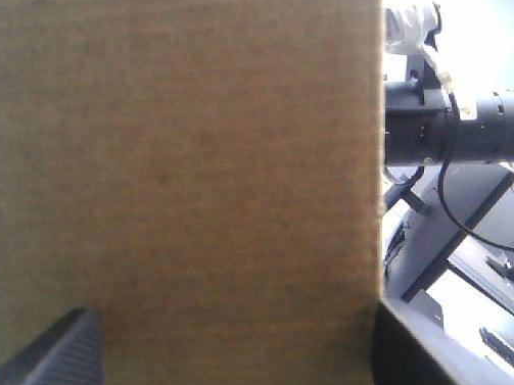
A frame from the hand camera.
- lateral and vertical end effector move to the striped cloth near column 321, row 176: Not in frame
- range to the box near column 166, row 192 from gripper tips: 4 cm
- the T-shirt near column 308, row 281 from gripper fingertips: T-shirt not visible
